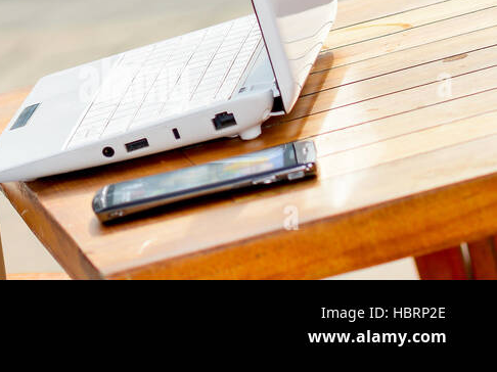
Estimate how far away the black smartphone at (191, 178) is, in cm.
236.0
